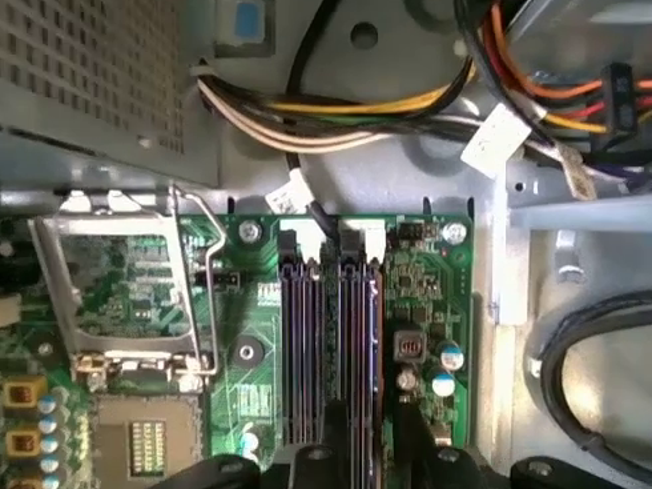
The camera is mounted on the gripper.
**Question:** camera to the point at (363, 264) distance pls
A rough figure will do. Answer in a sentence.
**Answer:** The point at (363, 264) is at a depth of 0.18 m.

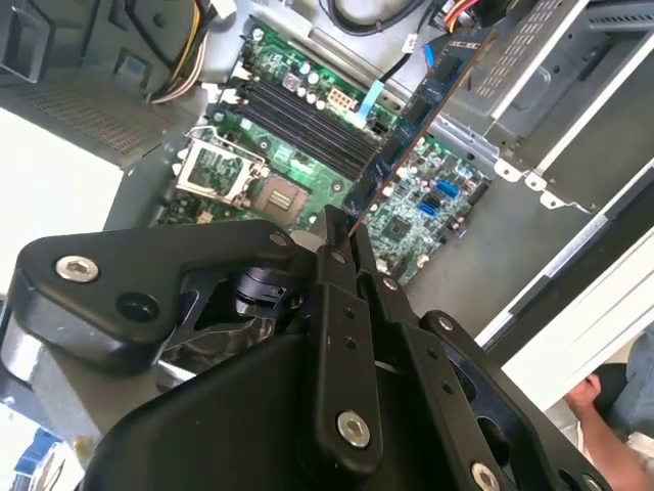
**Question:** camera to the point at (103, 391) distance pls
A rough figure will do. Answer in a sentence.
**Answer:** The point at (103, 391) is at a depth of 0.06 m.

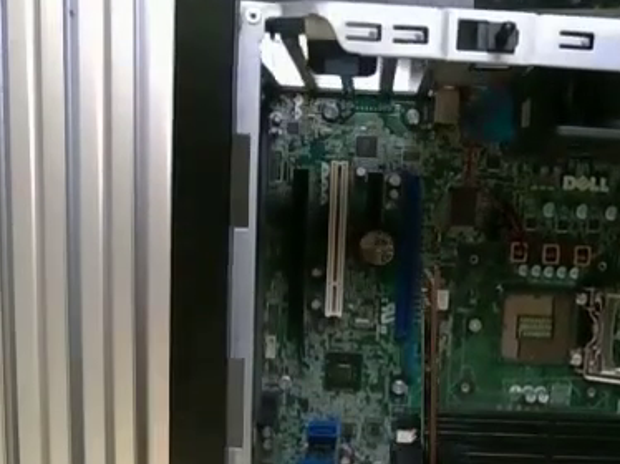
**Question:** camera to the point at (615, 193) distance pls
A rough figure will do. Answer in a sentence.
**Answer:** The point at (615, 193) is at a depth of 0.36 m.

